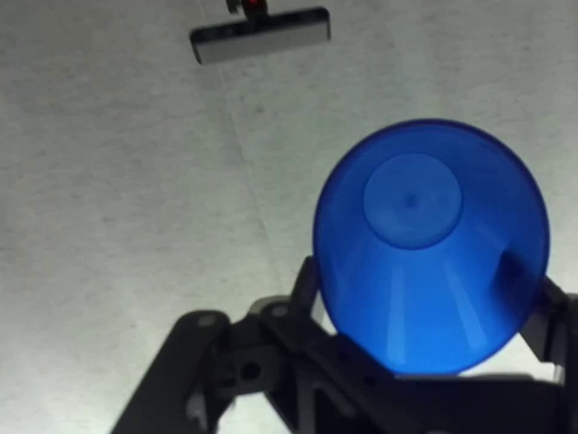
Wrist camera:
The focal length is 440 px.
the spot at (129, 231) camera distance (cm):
114
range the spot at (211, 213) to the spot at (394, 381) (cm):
105
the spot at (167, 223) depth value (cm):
113
